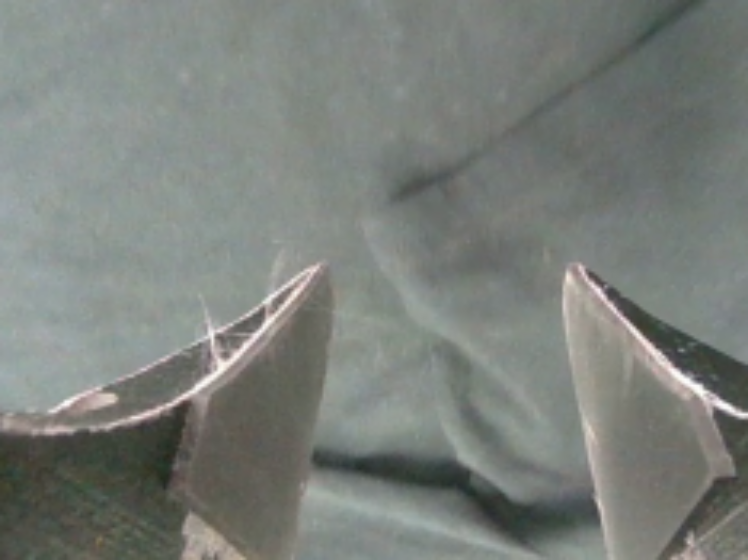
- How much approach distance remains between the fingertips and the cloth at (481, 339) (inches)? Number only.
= 0.7
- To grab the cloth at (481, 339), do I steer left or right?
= right
